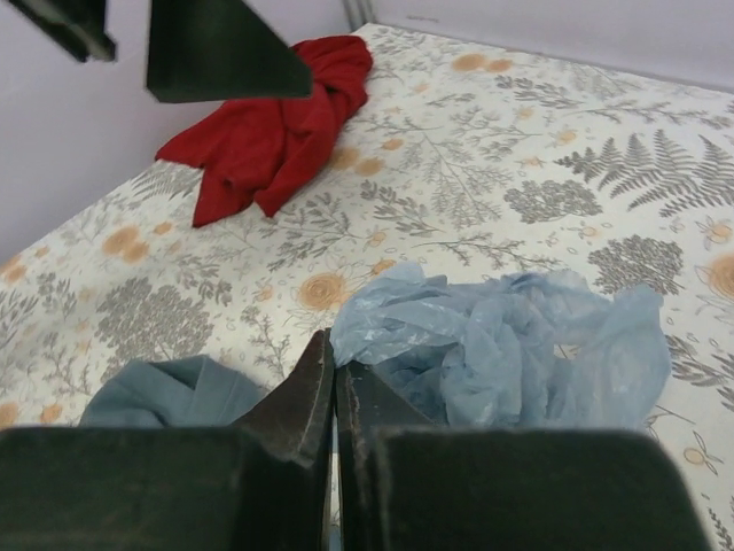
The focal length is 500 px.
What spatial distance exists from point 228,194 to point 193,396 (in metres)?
0.250

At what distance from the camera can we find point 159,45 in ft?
0.716

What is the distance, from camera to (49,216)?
2.053ft

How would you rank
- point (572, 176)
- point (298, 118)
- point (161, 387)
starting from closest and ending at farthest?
point (161, 387) < point (572, 176) < point (298, 118)

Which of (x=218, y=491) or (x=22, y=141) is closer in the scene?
(x=218, y=491)

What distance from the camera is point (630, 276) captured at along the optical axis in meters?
0.342

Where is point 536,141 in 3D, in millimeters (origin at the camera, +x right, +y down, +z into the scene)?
(153, -122, 462)

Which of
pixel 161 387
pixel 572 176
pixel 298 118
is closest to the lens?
pixel 161 387

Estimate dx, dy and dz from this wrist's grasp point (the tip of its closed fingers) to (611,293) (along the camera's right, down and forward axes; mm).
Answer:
(172, -8, 189)

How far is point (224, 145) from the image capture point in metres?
0.578

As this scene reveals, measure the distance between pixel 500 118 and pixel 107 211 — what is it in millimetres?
469

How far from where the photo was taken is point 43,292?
1.695 feet

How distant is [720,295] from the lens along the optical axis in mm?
317

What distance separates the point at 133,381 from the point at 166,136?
0.432 m

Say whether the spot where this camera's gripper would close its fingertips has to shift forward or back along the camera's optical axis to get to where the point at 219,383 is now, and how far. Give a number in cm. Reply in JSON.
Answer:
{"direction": "forward", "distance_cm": 17.8}

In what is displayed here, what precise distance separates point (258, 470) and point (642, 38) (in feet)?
1.911

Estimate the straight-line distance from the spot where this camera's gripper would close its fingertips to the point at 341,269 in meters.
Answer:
0.271

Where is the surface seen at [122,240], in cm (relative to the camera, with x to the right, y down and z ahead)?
(-27.6, -3.9, 54.1)

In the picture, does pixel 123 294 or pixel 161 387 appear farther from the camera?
pixel 123 294

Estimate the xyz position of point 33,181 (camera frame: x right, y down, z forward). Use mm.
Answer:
(-420, -118, 598)

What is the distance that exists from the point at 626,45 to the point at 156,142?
1.885 feet

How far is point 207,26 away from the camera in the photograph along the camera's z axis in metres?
0.219

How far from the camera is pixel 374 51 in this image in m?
0.679

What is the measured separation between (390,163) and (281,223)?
0.406 ft

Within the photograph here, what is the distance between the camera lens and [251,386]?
0.339 meters

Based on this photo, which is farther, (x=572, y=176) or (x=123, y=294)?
(x=123, y=294)

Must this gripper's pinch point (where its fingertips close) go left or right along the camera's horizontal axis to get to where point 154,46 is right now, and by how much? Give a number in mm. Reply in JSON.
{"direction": "left", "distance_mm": 87}
